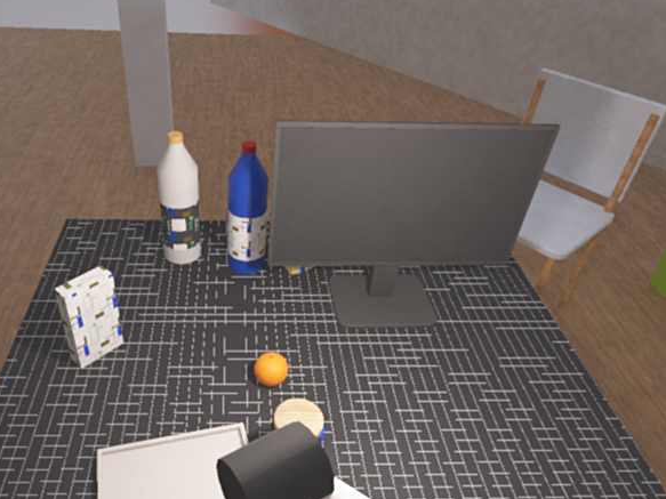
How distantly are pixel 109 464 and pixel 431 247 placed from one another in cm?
74.2

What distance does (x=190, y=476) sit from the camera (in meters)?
0.862

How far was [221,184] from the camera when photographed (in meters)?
2.871

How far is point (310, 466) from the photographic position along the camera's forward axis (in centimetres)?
44.1

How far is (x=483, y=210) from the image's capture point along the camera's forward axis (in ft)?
3.791

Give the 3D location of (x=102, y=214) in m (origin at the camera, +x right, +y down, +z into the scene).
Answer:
(-1.090, -0.169, 2.536)

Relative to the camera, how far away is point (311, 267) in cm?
133.6

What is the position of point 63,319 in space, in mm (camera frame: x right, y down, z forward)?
(-485, 125, 953)

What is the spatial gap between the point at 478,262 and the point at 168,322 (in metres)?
0.671

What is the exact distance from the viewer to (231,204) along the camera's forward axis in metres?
1.196

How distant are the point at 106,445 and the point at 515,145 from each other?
89.8 cm

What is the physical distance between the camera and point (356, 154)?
103.2cm

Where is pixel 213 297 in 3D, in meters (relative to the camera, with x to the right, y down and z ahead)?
(-0.266, 0.106, 1.212)

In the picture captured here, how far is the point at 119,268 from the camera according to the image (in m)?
1.251

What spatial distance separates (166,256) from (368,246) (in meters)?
0.489

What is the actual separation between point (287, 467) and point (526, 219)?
5.683ft

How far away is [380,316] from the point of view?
3.985 ft
